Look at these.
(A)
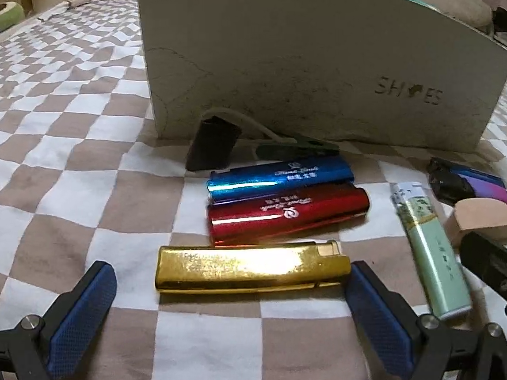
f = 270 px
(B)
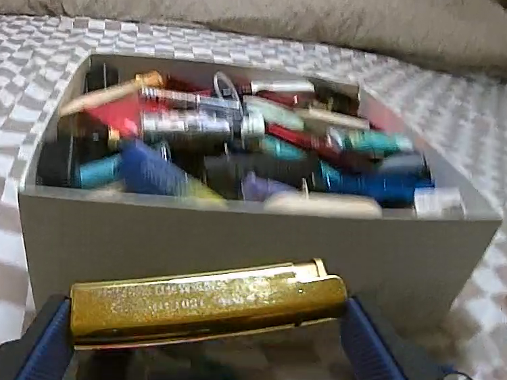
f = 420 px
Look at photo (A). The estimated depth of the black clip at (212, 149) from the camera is 6 in.
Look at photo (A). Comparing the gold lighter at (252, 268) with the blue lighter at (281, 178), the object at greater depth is the blue lighter.
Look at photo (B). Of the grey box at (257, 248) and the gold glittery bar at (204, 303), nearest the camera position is the gold glittery bar.
